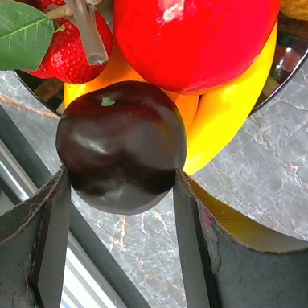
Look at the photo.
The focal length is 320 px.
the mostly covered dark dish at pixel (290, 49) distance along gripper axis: 9.3 cm
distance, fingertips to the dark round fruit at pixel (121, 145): 2.6 cm
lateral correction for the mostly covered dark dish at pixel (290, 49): Right: 10.8 cm
